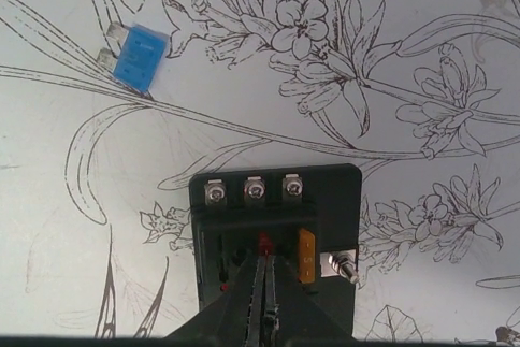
The blue blade fuse at pixel (x=143, y=46) within 5.4 cm of the fingers' ends?
Nope

